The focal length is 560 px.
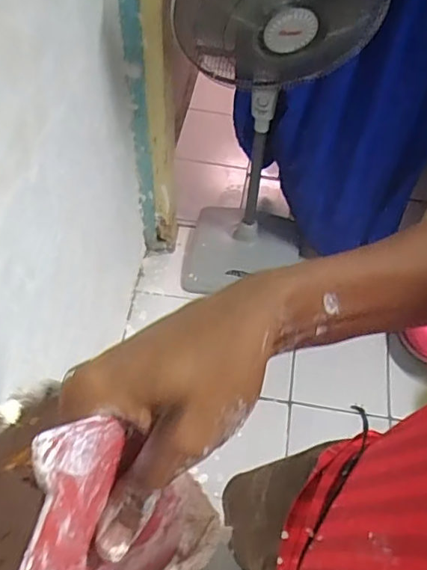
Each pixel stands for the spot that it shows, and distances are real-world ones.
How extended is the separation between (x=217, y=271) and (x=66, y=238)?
0.78 meters

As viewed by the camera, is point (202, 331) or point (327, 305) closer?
point (202, 331)

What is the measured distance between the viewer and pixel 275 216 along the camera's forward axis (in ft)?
6.69

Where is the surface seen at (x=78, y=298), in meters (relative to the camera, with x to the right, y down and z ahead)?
(-0.276, 0.026, 1.154)

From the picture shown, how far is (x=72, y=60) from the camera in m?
0.98

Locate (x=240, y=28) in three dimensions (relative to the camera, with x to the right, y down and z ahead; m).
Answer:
(0.049, -0.470, 0.998)

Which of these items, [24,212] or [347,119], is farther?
[347,119]

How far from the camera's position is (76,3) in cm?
94.4

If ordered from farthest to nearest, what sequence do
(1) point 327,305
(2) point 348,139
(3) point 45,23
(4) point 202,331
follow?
(2) point 348,139
(3) point 45,23
(1) point 327,305
(4) point 202,331

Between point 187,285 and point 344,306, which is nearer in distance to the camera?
point 344,306

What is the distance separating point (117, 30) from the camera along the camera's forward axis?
1169 mm

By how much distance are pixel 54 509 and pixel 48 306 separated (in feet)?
2.78

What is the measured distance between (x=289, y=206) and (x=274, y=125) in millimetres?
585

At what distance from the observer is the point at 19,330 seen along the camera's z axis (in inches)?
36.15

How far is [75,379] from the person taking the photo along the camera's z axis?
236mm

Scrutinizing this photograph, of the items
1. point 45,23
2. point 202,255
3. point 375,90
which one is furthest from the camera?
point 202,255

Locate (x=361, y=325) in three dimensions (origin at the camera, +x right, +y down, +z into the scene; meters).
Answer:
(0.086, 0.023, 0.319)

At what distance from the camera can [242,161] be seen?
2.20 meters

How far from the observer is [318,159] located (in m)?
1.69

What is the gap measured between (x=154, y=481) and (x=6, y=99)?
2.207 feet

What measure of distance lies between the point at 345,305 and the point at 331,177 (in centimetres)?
158.7

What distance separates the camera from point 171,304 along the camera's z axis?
1748mm

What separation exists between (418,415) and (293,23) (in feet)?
2.64
